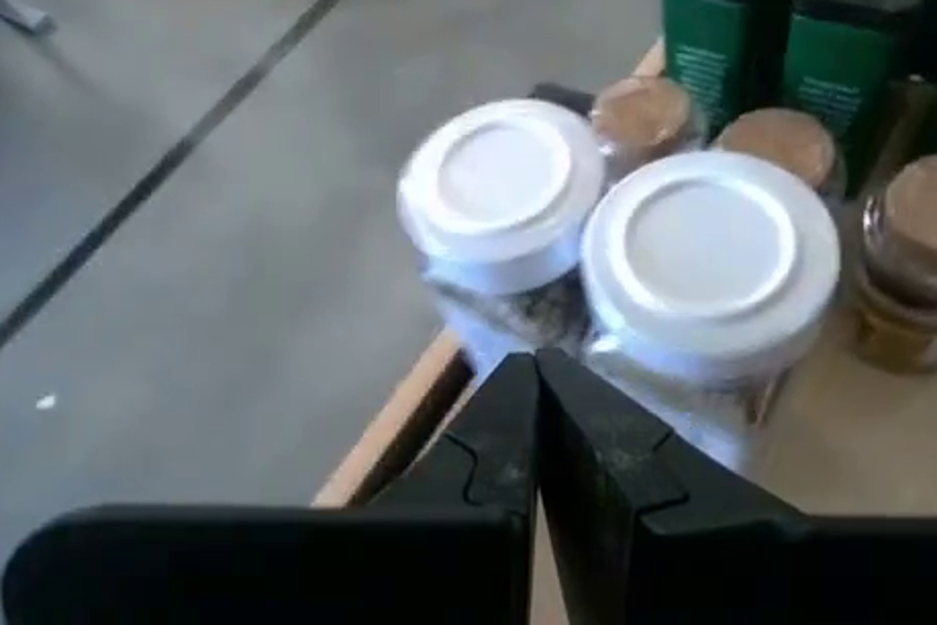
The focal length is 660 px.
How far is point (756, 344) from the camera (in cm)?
10.7
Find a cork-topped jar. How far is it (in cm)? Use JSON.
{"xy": [780, 135], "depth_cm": 18.4}
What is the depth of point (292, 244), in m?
1.51
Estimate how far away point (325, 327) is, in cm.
136.0
